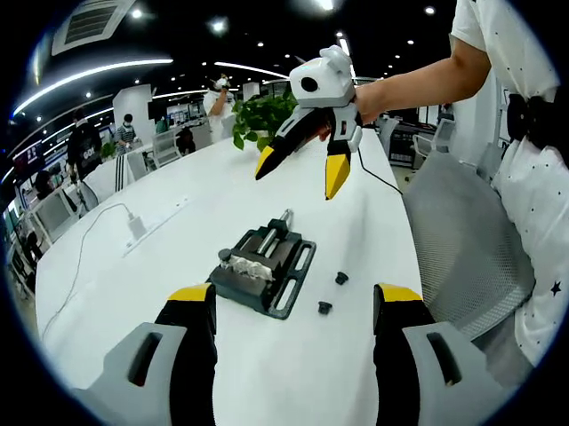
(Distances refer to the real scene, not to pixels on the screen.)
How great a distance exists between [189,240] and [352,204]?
0.392 metres

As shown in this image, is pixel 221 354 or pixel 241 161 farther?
pixel 241 161

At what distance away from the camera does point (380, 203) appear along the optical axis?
44.6cm

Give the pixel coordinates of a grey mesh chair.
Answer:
[462,240]

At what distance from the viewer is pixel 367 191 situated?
0.511 meters

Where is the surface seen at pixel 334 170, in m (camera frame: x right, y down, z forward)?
(0.046, -0.038, 0.191)

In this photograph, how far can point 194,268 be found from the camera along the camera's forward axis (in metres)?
0.291

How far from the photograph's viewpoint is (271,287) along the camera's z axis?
232mm

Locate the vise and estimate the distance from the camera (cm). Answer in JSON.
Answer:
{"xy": [264, 267], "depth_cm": 23.4}

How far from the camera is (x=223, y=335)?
0.610ft

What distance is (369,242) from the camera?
13.00 inches

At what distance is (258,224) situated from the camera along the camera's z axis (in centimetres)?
40.2

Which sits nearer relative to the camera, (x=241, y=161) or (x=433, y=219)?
(x=433, y=219)

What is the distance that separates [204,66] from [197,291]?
5872 mm

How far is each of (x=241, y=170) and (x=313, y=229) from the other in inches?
18.33

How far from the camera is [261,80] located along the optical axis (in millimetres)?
4884

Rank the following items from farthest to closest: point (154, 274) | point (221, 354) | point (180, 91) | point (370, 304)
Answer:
point (180, 91) > point (154, 274) > point (370, 304) > point (221, 354)

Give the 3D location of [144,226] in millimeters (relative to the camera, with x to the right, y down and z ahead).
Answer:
(-411, 55, 408)

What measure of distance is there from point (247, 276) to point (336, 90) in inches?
10.11
